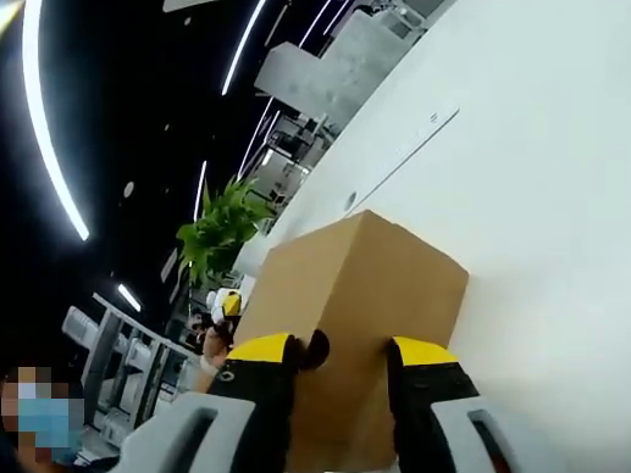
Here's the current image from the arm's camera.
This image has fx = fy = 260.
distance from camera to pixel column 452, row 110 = 26.4 centimetres
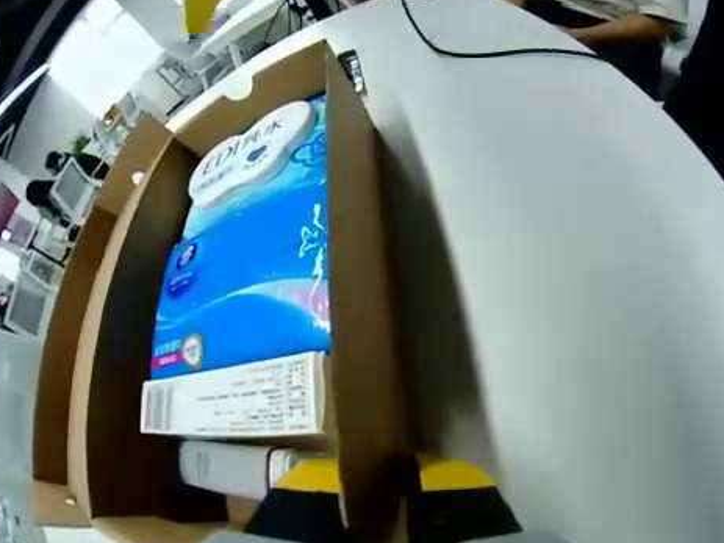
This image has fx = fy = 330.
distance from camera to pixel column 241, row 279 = 15.1 centimetres
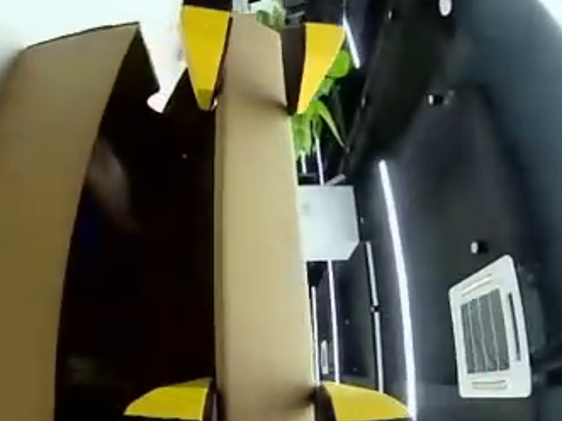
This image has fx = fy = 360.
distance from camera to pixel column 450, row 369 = 291.4 centimetres
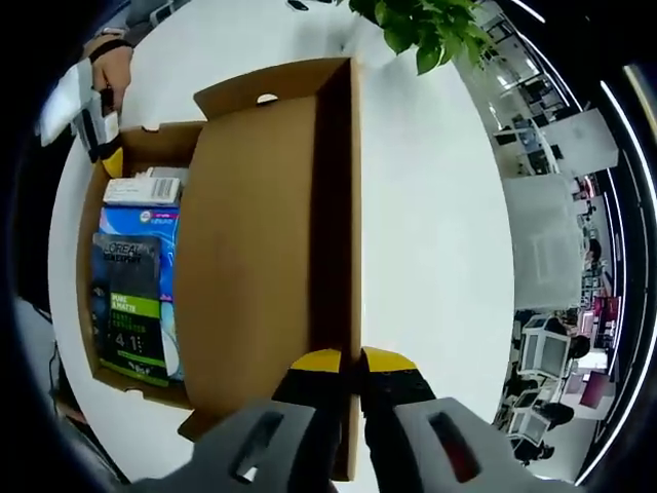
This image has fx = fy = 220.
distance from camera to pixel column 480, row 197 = 47.7 centimetres
